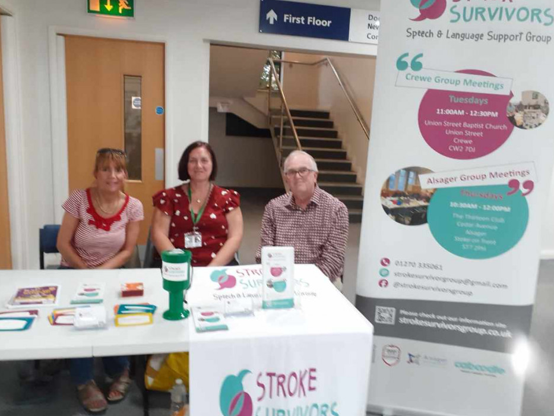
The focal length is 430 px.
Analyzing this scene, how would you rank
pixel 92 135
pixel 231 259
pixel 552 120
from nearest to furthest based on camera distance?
pixel 552 120
pixel 231 259
pixel 92 135

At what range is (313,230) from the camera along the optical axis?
2.30 m

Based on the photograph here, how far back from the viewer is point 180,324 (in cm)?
142

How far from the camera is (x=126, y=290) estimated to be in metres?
1.62

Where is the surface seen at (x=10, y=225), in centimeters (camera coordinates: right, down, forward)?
(-201, 13, 324)

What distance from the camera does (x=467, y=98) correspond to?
1791mm

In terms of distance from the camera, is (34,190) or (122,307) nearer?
(122,307)

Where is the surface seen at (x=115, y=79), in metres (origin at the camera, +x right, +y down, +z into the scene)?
(-1.36, -1.09, 3.62)

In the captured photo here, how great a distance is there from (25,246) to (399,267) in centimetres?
291

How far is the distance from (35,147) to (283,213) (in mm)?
2368

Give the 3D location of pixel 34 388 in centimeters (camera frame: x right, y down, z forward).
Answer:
(-121, 90, 214)

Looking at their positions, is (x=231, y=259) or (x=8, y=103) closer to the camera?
(x=231, y=259)

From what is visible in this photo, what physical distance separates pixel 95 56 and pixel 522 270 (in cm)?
343

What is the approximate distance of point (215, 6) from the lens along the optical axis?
142 inches

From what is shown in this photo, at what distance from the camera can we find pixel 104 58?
11.7 feet

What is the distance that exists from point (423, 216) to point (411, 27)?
2.64 feet

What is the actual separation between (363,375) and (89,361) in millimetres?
1335

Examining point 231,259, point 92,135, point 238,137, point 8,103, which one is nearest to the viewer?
point 231,259

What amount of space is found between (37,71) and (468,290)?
349cm

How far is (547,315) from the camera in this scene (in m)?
3.38

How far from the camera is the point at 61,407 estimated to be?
79.7 inches

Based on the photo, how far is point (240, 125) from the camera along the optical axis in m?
8.56

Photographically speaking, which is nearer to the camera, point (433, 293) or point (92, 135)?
point (433, 293)
